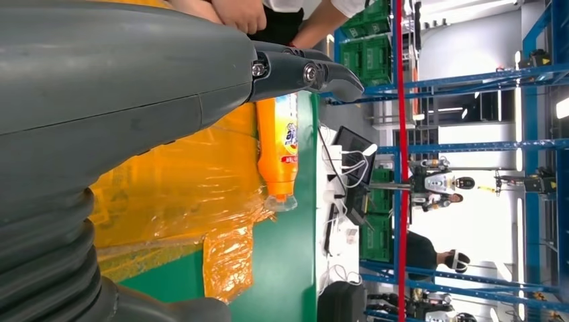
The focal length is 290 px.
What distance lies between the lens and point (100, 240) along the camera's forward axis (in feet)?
0.95

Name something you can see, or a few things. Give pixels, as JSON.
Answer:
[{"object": "film", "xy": [174, 194]}]

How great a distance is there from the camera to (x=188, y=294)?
40.1 centimetres
